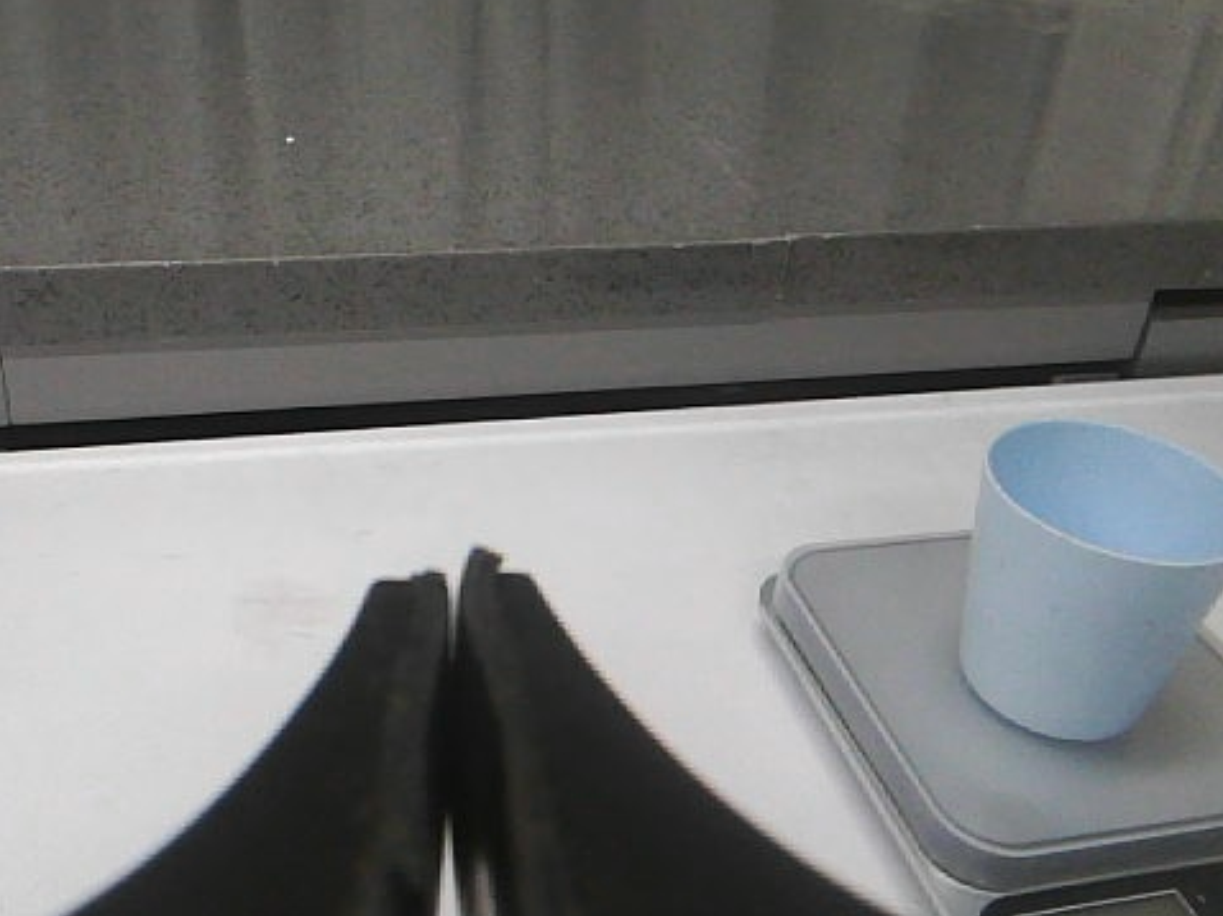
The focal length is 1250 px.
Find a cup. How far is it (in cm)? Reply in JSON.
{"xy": [1075, 579], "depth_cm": 36.8}
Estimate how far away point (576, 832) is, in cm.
7.4
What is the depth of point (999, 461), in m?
0.402
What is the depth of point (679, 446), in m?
0.614
